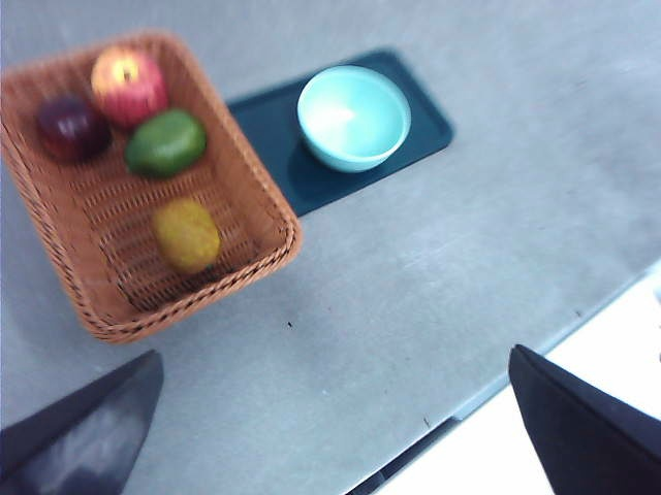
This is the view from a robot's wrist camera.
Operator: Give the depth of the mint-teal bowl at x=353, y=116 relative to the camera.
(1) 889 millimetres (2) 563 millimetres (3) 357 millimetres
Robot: (2)
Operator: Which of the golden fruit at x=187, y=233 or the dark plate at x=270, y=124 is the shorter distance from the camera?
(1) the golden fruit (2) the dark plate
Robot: (1)
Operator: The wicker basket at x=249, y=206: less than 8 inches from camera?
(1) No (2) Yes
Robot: (1)
